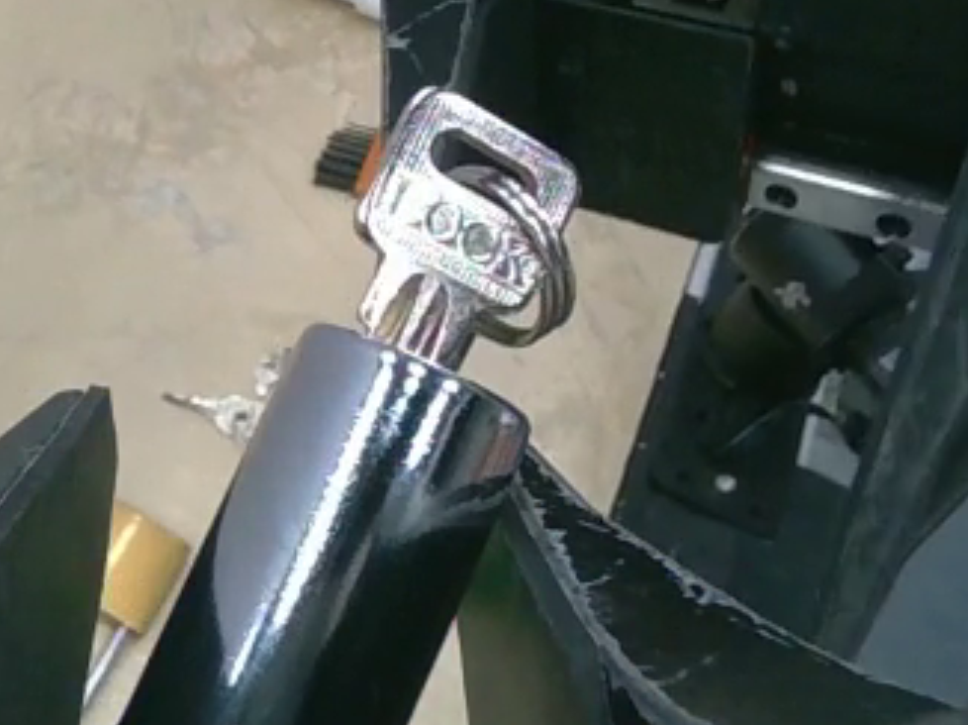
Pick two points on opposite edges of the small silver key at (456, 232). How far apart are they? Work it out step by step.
Actual size ≈ 2.0 cm
Edges: (367, 196), (568, 278)
Size in the image = √((568 - 367)² + (278 - 196)²) = 217 px
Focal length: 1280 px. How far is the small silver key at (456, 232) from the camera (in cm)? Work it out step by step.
Distance = focal length · actual size / size in the image = 1280 · 2.0 / 217 = 11.8 cm
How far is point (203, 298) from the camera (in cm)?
65.9
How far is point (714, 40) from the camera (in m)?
0.204
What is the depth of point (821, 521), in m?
0.652
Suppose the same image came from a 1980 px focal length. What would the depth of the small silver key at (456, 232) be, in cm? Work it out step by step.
Distance = focal length · actual size / size in the image = 1980 · 2.0 / 217 = 18.2 cm
